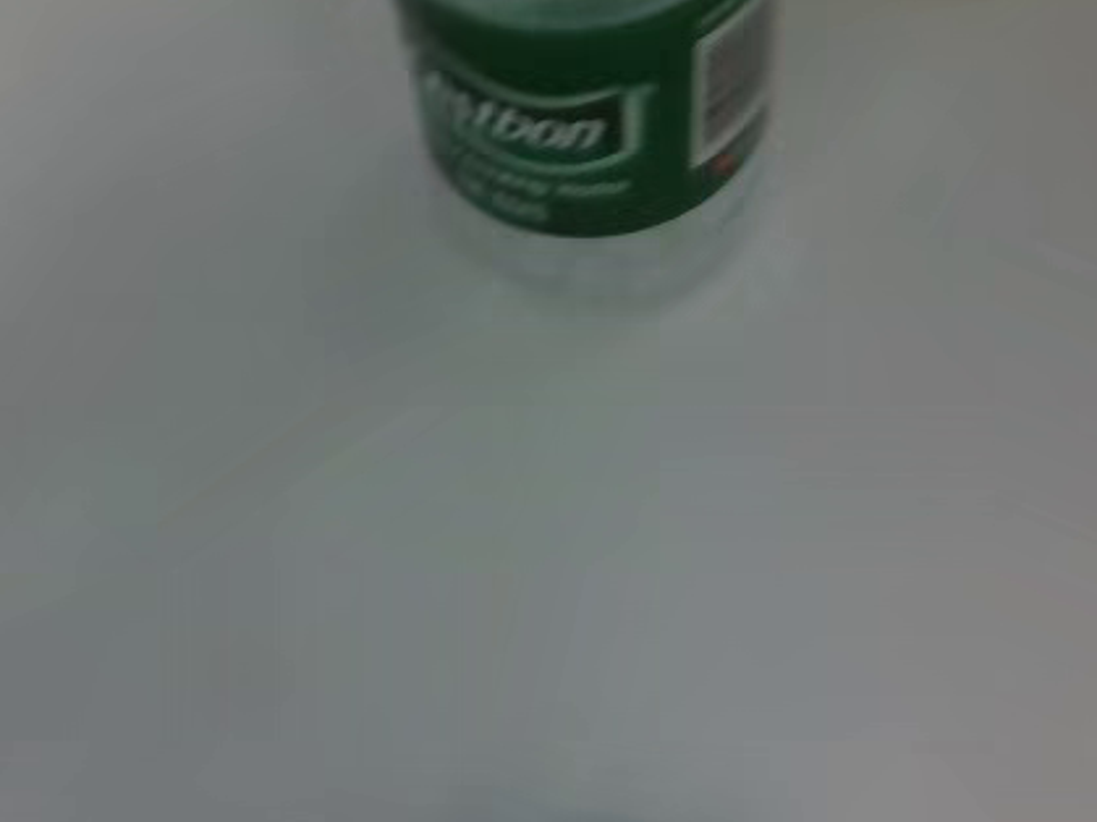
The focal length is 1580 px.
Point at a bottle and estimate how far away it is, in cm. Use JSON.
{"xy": [590, 40], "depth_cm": 21.6}
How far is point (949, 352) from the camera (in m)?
0.27
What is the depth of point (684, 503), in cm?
27.2
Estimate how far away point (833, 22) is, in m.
0.30
